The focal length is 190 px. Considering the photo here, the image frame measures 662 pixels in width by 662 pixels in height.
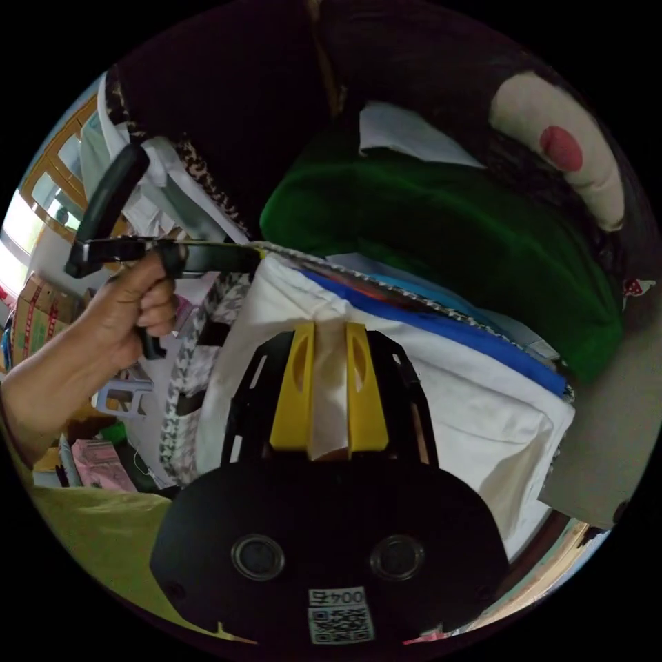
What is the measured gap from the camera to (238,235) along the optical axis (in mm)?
466
